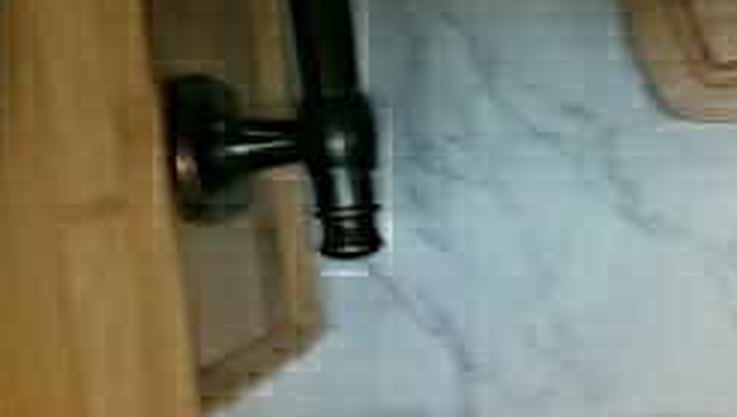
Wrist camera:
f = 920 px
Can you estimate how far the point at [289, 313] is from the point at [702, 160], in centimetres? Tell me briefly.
Best guess: 18.2 centimetres.
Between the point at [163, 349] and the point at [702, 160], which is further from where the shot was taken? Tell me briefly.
I'd go with the point at [702, 160].
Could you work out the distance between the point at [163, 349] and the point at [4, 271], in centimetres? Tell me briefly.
Roughly 5.8 centimetres in a straight line.
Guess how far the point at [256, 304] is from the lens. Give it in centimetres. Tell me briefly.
Somewhere near 36.2 centimetres.
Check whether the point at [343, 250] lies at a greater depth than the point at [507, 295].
no
